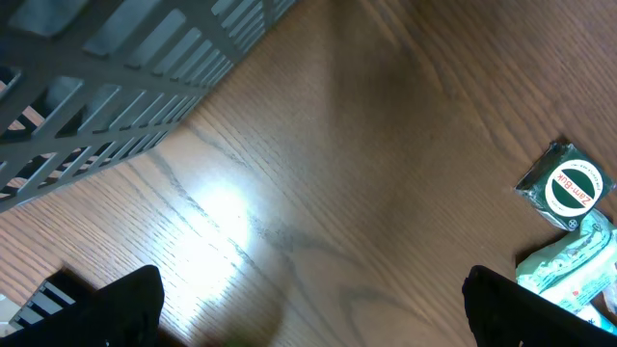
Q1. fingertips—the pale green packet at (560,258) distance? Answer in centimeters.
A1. 32.8

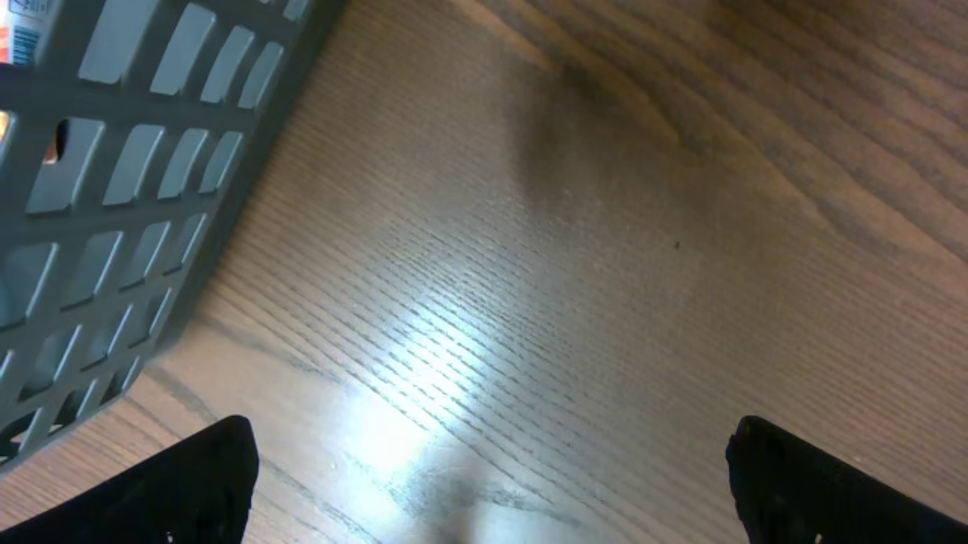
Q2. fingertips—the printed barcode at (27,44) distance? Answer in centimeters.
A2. 12.3

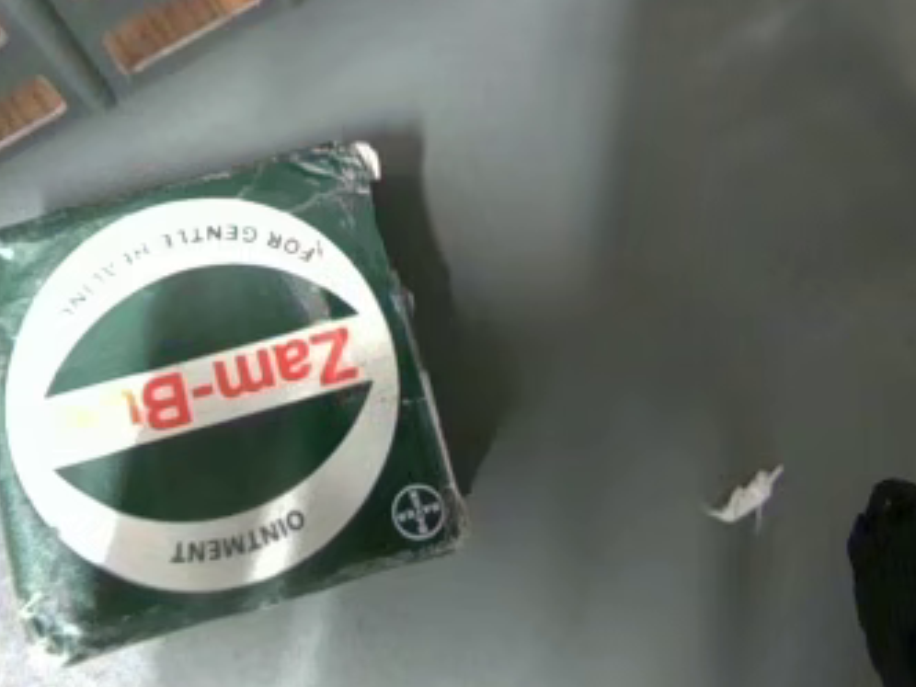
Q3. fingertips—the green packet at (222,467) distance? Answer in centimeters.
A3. 4.1

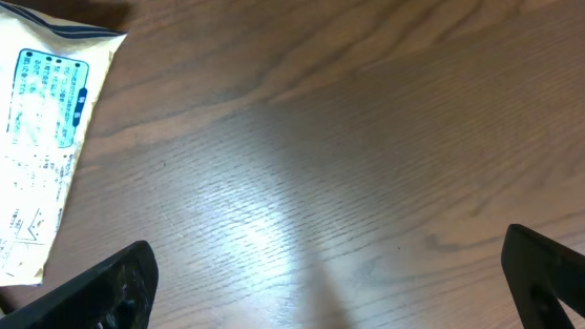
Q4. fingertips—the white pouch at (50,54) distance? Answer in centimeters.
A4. 20.3

